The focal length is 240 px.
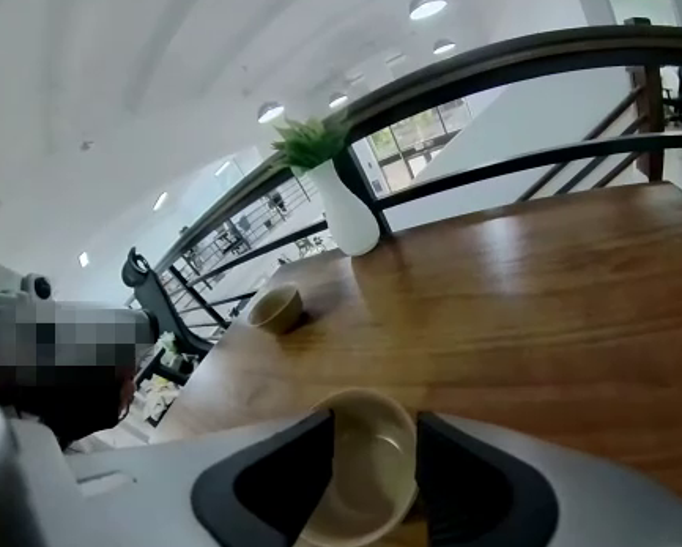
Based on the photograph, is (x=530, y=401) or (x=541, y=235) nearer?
(x=530, y=401)

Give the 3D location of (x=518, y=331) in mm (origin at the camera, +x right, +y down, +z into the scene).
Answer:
(176, 56, 193)

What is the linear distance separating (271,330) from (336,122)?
46.6 cm

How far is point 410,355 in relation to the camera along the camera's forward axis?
249 millimetres

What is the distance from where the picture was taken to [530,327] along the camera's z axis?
18.9 centimetres

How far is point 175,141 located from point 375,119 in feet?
16.93

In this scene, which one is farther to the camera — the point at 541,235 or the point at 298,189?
the point at 298,189

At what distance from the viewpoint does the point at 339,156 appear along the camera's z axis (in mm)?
580

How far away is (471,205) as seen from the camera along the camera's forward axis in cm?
186.4

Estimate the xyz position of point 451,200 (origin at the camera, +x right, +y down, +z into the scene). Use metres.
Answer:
(0.955, -0.660, 1.938)

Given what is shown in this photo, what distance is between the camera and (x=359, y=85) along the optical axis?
5807mm

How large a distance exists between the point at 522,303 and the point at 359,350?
0.21 metres

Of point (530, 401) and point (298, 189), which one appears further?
point (298, 189)

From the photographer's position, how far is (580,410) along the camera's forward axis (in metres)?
0.11

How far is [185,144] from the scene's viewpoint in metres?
4.04

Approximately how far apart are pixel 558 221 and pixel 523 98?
1772 mm

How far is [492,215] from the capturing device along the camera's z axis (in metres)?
0.39
